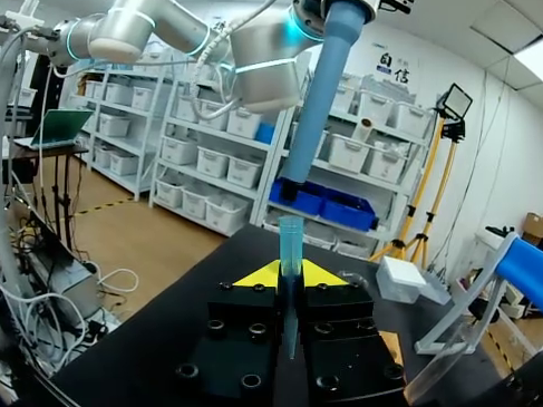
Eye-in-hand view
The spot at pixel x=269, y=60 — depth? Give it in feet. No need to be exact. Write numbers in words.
One foot.

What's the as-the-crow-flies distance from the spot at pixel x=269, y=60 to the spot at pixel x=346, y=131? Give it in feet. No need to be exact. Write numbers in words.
Six feet.

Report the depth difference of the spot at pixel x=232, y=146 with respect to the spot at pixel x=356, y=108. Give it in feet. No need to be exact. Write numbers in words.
Two feet.

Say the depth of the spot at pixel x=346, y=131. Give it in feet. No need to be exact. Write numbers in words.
Seven feet.

